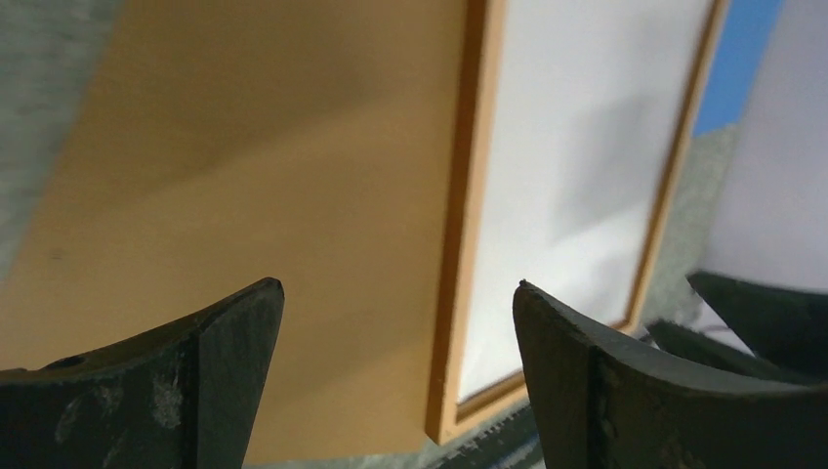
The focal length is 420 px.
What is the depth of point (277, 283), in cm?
14.6
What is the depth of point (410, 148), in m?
0.262
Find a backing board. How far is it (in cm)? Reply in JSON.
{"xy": [274, 176], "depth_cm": 21.8}
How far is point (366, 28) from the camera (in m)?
0.222
